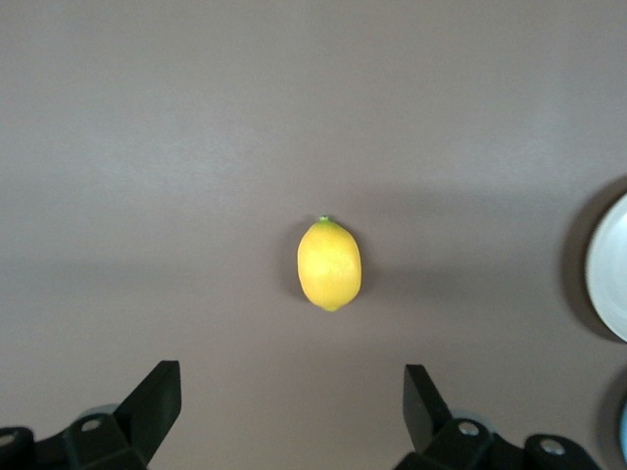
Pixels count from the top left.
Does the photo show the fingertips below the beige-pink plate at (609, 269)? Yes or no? Yes.
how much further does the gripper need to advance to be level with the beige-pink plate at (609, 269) 245 mm.
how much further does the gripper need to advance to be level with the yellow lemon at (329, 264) 192 mm.
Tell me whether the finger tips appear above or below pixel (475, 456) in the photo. Above.
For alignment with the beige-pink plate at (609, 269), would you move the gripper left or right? Right.
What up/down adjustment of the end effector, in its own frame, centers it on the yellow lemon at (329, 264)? 22 mm up.
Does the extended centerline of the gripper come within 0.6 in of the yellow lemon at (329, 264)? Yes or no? No.
